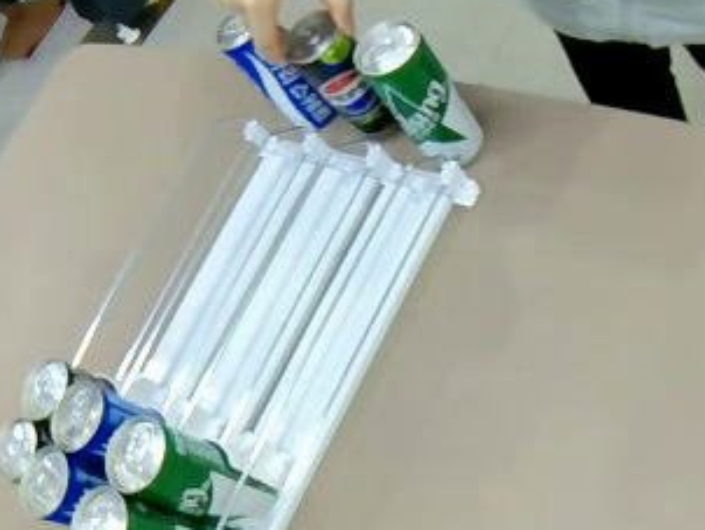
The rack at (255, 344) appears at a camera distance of 69.7 cm.
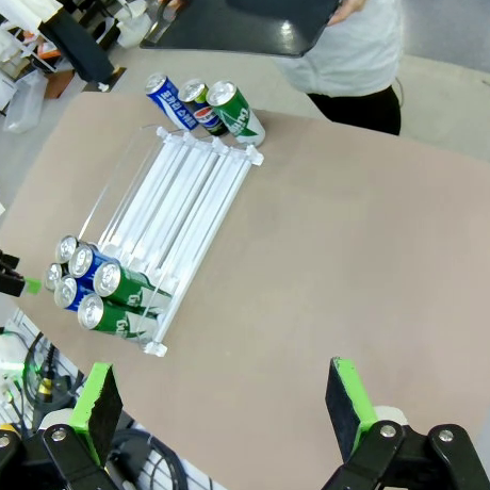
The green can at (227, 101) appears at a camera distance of 56.7 cm.
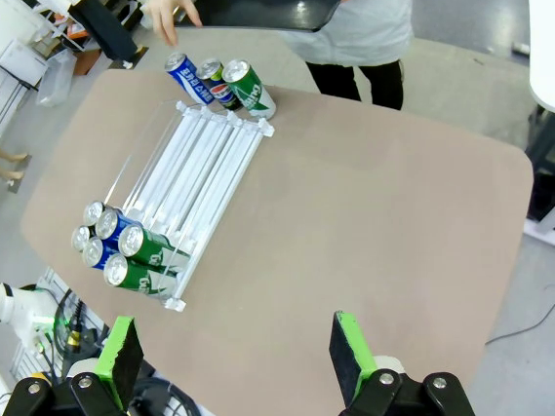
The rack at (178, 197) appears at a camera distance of 69.8 cm.
